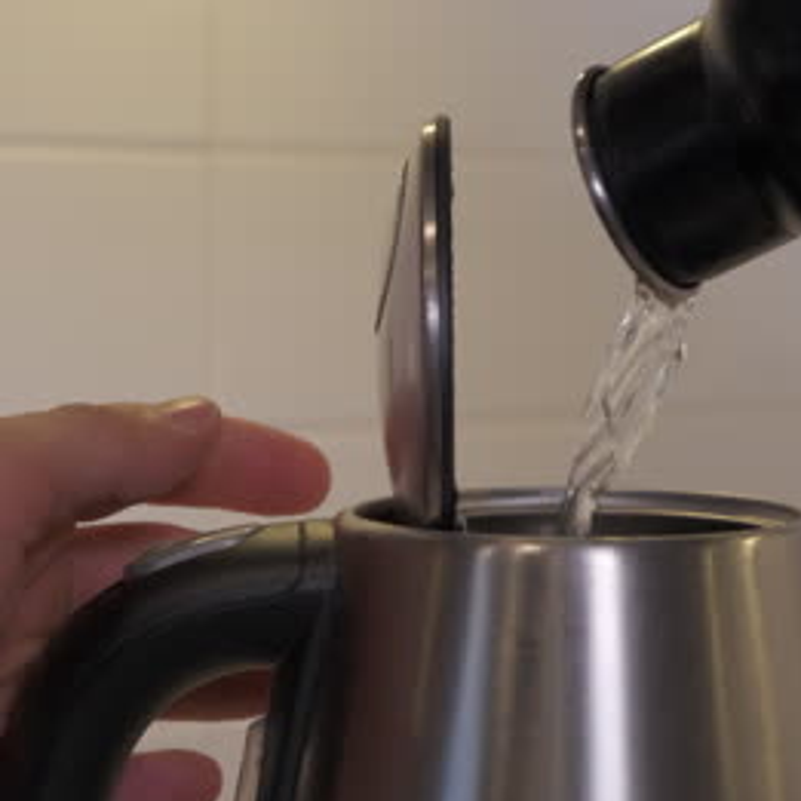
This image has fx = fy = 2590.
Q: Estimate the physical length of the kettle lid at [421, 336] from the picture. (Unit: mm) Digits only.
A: 98
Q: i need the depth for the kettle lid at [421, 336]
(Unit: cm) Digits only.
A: 62.4
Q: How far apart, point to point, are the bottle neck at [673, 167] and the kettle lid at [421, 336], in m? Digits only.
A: 0.076
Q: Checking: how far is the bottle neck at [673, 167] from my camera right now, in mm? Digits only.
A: 643
